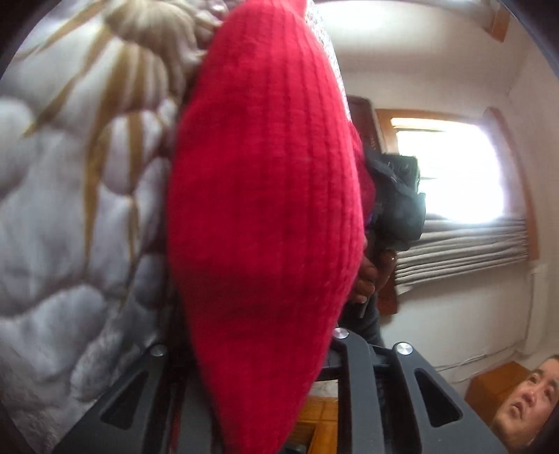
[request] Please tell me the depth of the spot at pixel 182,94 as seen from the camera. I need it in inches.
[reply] Somewhere near 2.7 in.
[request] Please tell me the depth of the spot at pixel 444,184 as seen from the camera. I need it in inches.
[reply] Somewhere near 56.7 in.
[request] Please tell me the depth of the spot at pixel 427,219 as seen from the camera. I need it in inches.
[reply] Somewhere near 49.3 in.
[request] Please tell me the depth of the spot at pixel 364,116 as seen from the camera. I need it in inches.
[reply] Somewhere near 61.1 in.
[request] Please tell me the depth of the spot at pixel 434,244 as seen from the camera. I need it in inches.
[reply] Somewhere near 48.0 in.
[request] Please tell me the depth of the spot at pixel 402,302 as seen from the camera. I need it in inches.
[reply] Somewhere near 53.0 in.
